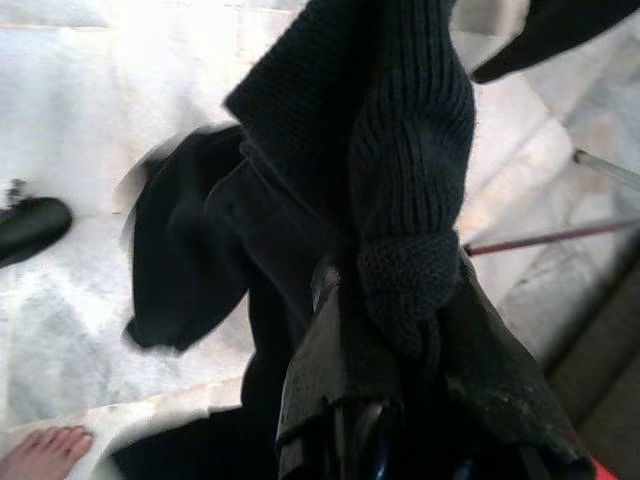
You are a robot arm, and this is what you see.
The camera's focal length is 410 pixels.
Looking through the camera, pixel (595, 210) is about 39 inches away.
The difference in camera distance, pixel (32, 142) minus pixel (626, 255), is -13 inches.
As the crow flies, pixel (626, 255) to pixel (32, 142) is 45 inches.
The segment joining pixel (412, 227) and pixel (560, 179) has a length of 35 inches.
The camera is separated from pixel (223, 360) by 29 inches.
